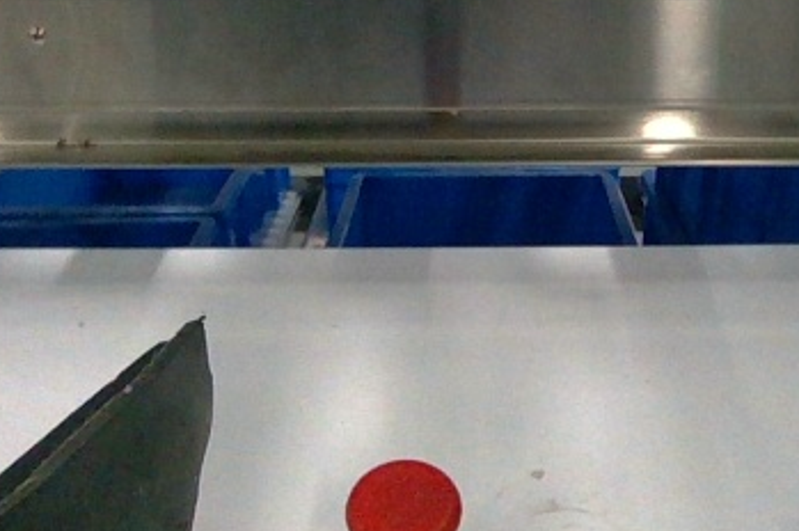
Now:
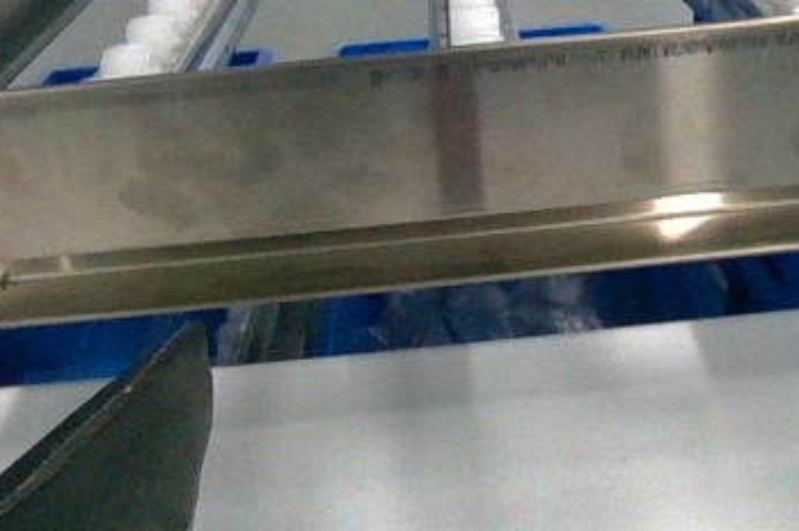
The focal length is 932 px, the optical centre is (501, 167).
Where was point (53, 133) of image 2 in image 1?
[152, 13]
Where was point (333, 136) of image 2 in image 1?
[346, 34]
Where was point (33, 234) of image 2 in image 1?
[123, 91]
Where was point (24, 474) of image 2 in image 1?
on the gripper
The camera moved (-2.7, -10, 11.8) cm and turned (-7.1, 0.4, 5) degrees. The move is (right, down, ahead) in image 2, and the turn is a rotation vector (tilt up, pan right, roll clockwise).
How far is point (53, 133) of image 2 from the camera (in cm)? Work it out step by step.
Match in image 1: (152, 13)
Lens distortion: small
Corrected for the turn = (152, 13) rotated by (7.1, -0.4, -5) degrees = (117, -77)
Disparity in y = -77 − 133 = -210 px
Pixels from centre = -77 − 167 = -244 px
Depth = (focal length × move down − pixels from centre × move ahead) ÷ disparity = (932 × (-10) − (-244) × 11.8) ÷ (-210) = (-9320 − (-2879.2)) ÷ (-210) = -6440.8 ÷ (-210) = 30.7 cm
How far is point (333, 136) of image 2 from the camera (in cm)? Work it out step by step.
Match in image 1: (346, 34)
Lens distortion: small
Corrected for the turn = (346, 34) rotated by (7.1, -0.4, -5) degrees = (319, -72)
Disparity in y = -72 − 136 = -208 px
Pixels from centre = -72 − 167 = -239 px
Depth = (focal length × move down − pixels from centre × move ahead) ÷ disparity = (932 × (-10) − (-239) × 11.8) ÷ (-208) = (-9320 − (-2820.2)) ÷ (-208) = -6499.8 ÷ (-208) = 31.2 cm
